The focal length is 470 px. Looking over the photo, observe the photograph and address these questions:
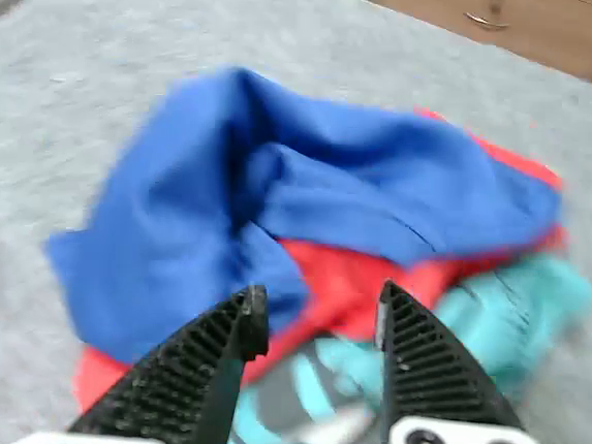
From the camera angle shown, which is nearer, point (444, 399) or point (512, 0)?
point (444, 399)

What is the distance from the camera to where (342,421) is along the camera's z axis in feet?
0.665

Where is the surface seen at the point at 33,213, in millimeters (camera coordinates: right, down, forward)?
(-175, -6, 312)

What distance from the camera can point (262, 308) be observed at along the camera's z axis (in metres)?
0.120

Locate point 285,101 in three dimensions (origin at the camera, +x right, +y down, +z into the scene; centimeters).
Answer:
(-0.6, -6.6, 25.9)

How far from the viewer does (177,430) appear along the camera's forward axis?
0.079 m

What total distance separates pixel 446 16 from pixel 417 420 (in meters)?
1.057

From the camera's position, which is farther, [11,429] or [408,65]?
[408,65]

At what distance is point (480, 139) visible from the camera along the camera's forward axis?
0.321m

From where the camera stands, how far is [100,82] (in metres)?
0.368

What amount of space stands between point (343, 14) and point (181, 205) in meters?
0.244

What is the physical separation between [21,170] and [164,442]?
31.6 cm

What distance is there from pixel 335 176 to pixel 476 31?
88.1 cm

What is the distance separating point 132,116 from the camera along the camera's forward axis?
35.0 centimetres

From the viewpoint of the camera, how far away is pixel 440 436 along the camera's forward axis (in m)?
0.075

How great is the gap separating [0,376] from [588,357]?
0.317 metres

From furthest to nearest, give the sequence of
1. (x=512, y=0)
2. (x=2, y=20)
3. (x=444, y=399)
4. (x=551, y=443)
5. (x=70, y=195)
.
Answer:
(x=512, y=0) → (x=2, y=20) → (x=70, y=195) → (x=551, y=443) → (x=444, y=399)

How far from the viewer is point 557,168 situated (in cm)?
30.7

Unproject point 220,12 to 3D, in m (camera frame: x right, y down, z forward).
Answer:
(-0.064, -0.177, 0.399)

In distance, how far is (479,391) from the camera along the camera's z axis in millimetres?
88

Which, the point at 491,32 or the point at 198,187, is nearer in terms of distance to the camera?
the point at 198,187

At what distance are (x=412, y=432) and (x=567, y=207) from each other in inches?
10.48

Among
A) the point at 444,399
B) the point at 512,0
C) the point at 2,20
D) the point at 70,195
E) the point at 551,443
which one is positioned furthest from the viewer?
the point at 512,0
